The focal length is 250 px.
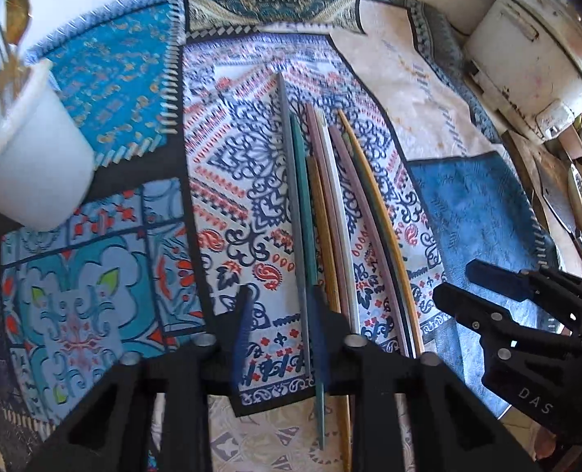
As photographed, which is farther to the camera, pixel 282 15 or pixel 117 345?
pixel 282 15

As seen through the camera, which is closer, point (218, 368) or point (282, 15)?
point (218, 368)

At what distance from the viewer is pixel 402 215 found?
0.173 meters

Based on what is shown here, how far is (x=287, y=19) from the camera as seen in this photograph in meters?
0.231

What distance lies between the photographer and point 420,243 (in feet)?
0.556

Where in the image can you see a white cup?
(32, 163)

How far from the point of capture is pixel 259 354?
0.426 feet

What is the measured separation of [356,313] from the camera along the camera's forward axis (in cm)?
14.2

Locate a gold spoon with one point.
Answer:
(16, 12)

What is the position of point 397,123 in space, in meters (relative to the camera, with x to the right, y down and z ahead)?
(0.099, -0.102, 0.198)

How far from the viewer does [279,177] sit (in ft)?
0.534

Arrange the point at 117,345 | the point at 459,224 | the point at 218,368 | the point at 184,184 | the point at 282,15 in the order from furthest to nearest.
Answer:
1. the point at 282,15
2. the point at 459,224
3. the point at 184,184
4. the point at 117,345
5. the point at 218,368

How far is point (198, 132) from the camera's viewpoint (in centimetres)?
16.0

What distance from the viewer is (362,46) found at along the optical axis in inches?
9.29

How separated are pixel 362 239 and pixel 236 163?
98 millimetres

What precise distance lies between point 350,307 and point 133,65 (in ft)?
0.956

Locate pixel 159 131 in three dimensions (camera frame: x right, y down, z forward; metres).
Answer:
(-0.098, -0.078, 0.156)

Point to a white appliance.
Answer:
(533,50)

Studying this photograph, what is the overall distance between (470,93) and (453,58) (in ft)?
0.208

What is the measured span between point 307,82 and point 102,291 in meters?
0.231
